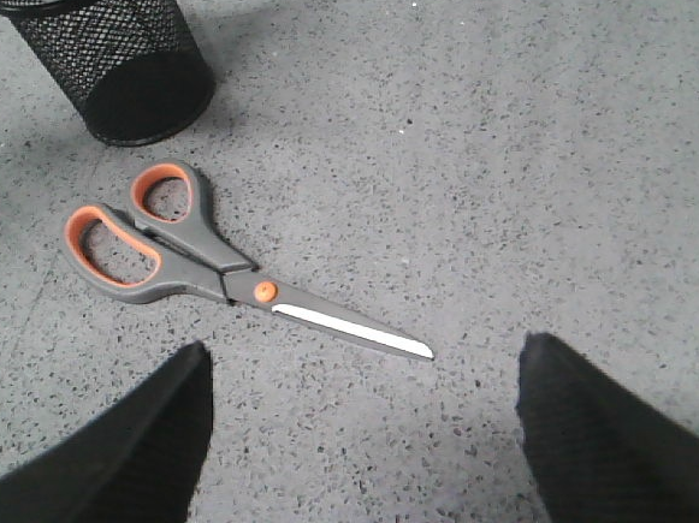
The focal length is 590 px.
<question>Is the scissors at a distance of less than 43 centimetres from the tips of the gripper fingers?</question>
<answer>yes</answer>
